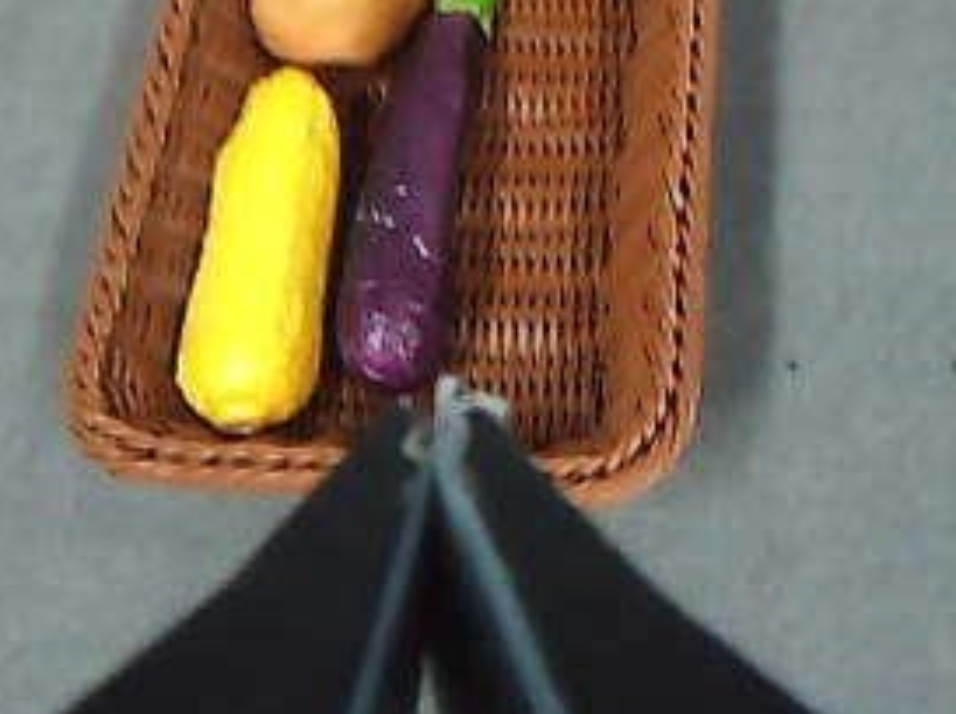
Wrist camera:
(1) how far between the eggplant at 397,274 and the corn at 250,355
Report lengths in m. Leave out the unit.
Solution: 0.051
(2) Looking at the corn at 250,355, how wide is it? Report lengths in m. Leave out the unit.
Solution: 0.040
